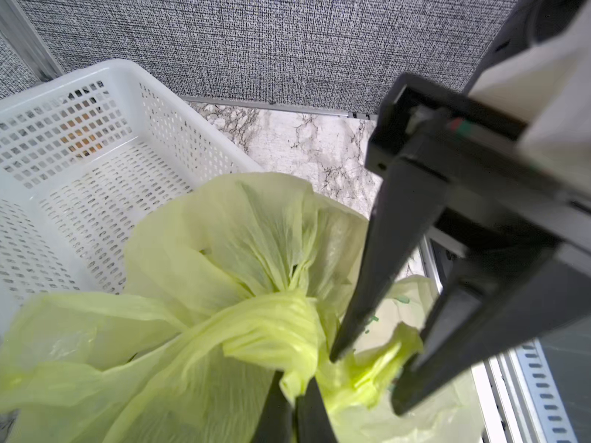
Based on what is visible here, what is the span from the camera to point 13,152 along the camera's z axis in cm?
30.8

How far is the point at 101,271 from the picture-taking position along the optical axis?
30.9 centimetres

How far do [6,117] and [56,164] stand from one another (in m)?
0.072

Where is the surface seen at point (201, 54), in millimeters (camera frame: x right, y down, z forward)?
(-184, -306, 483)

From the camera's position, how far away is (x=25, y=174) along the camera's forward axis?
1.067 feet

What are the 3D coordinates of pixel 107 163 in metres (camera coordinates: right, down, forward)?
(-0.298, -0.086, 0.384)

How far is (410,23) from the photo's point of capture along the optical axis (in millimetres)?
448

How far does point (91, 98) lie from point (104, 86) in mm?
26

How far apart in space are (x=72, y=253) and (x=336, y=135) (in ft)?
1.484

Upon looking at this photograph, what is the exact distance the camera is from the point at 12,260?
0.261 metres

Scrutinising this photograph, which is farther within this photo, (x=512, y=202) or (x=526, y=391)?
(x=526, y=391)

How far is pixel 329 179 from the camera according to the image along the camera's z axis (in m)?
0.435

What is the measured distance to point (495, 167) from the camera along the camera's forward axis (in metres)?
0.070

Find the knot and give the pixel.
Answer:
(272, 318)

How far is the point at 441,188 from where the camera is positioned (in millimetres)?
74

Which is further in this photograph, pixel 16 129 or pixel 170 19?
pixel 170 19

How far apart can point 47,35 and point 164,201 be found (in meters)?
0.395

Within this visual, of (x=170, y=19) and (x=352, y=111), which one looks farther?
(x=352, y=111)
